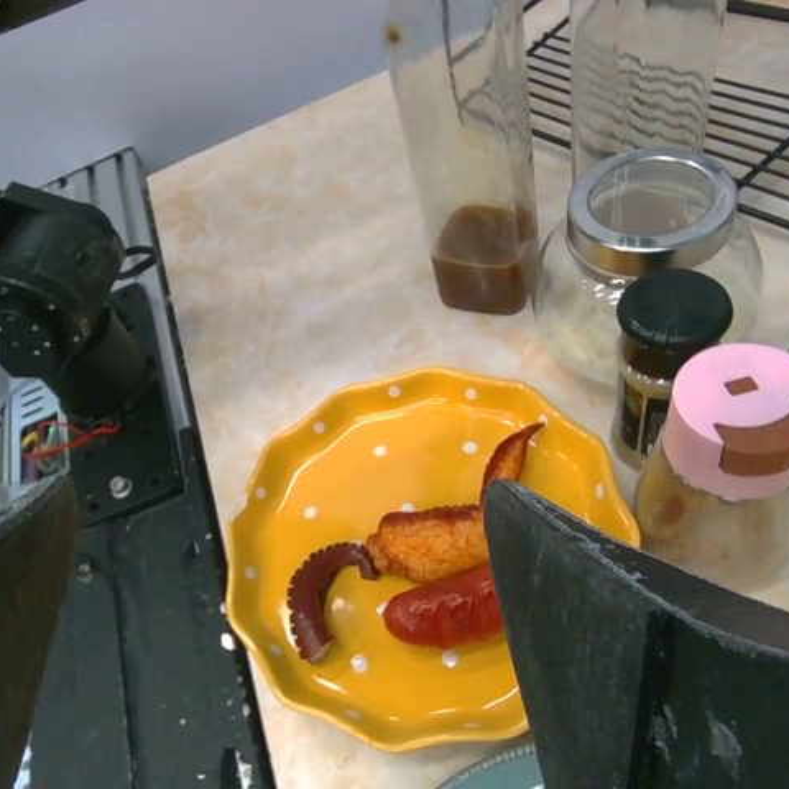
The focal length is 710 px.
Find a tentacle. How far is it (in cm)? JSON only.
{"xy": [314, 594], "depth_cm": 34.0}
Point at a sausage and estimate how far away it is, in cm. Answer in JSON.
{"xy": [442, 609], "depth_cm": 30.2}
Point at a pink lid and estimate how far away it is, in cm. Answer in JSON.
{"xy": [743, 428], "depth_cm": 23.7}
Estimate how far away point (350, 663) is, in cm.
32.8
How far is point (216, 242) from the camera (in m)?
0.56
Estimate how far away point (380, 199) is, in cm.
53.3
